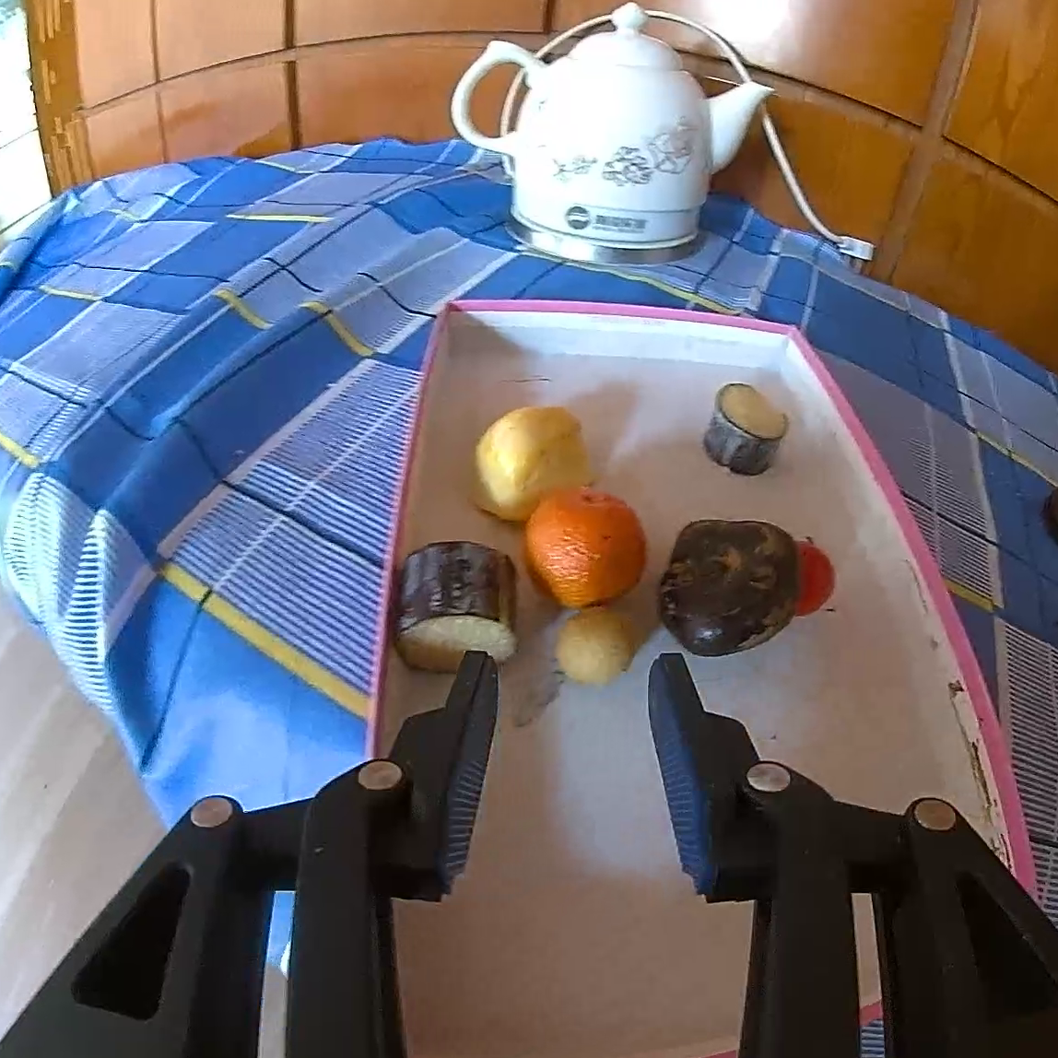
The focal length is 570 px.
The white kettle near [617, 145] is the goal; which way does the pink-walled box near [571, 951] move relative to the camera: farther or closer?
farther
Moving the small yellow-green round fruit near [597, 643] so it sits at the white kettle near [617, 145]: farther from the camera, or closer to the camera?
farther
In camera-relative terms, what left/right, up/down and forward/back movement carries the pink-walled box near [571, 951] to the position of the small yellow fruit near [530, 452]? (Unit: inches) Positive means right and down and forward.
-0.6, -5.4, 3.1
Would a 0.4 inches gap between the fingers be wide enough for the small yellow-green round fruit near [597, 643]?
no
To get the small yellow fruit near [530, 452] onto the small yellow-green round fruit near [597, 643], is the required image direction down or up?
down
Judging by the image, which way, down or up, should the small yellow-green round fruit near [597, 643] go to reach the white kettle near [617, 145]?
up
